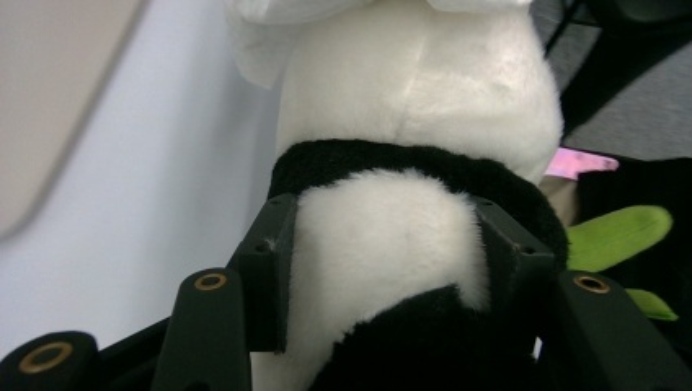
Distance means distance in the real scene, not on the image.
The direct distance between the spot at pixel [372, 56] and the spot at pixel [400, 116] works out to 27mm.
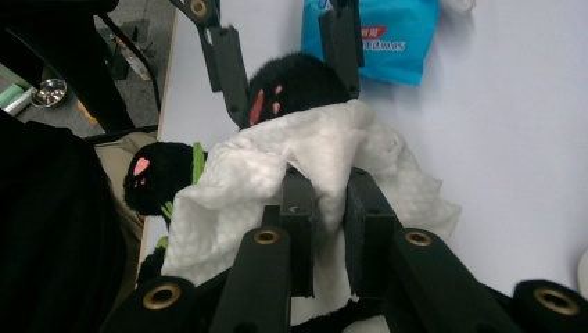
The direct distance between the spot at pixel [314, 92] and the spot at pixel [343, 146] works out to 37mm.
